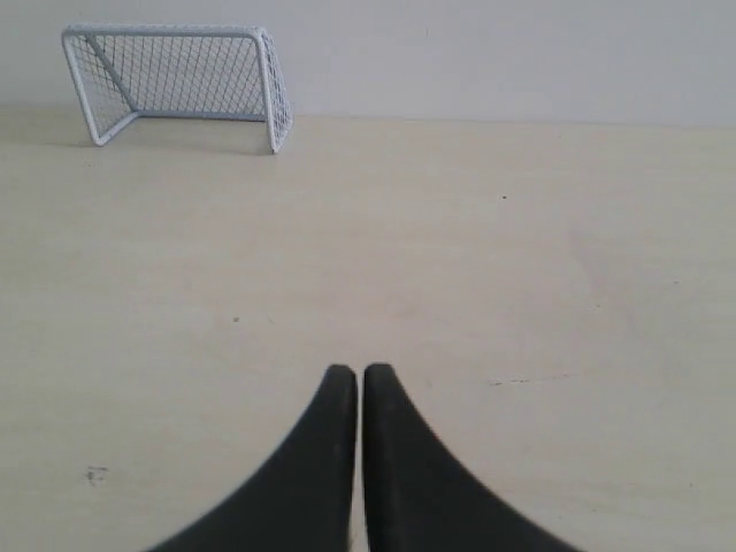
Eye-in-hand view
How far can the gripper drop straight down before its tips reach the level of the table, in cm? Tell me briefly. I'd estimate 17.2 cm.
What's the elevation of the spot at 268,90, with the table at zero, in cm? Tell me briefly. Its height is 6.8 cm.
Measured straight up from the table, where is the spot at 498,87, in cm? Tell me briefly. It's 4.1 cm up.
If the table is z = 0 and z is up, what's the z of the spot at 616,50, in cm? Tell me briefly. It's 8.4 cm up.
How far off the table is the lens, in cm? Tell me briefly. It's 26.9 cm up.
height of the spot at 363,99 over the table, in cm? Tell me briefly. It's 2.3 cm up.
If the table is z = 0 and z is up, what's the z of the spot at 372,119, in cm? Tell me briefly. It's 0.0 cm up.
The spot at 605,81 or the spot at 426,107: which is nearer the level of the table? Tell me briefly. It's the spot at 426,107.
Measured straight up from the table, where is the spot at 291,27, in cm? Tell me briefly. It's 10.2 cm up.
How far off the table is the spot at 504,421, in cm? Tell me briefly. It's 0.0 cm up.
